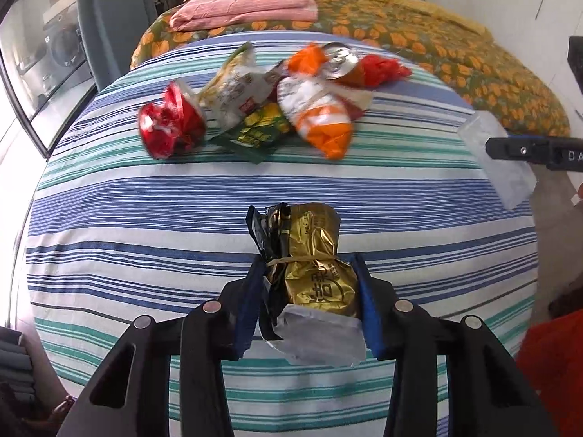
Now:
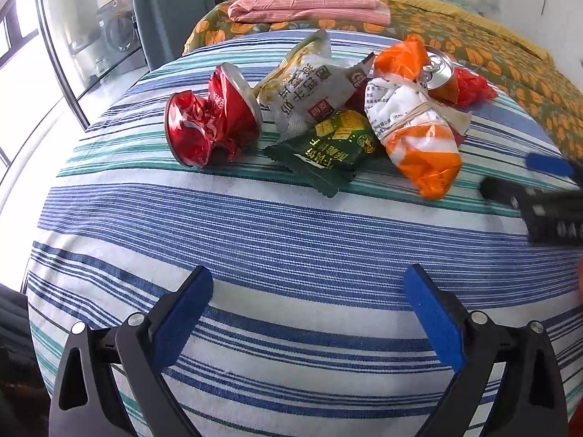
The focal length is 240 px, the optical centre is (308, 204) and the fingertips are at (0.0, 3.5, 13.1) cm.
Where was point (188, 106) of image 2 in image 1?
[152, 114]
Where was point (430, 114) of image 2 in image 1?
[325, 98]
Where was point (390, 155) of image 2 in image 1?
[299, 132]
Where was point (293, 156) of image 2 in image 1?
[230, 142]
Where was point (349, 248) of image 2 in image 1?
[276, 198]
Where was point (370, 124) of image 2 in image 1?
[283, 112]
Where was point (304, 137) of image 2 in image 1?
[238, 127]
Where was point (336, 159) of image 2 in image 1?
[261, 139]
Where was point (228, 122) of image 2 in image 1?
[184, 123]
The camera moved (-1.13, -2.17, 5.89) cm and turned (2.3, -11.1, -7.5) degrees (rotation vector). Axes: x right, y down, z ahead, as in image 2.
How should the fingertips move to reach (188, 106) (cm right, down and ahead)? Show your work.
In image 1: (152, 114)
Lens distortion: too large to triangulate
Estimated depth ≈ 12.4 cm
Right of the camera ≈ -7.3 cm
Down from the camera ≈ -6.0 cm
From the fingertips = (right, down, depth) − fingertips = (-7.3, -6.0, 12.4) − (0.0, 3.5, 13.1) = (-7.3, -9.5, -0.7) cm
Would closing now pinch that exact spot? no
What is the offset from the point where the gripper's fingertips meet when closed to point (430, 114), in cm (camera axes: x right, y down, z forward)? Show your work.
In image 1: (325, 98)
Lens distortion: too large to triangulate
Estimated depth ≈ 11.9 cm
Right of the camera ≈ 7.1 cm
Down from the camera ≈ -5.2 cm
From the fingertips = (right, down, depth) − fingertips = (7.1, -5.2, 11.9) − (0.0, 3.5, 13.1) = (7.1, -8.7, -1.2) cm
Would closing now pinch that exact spot? no
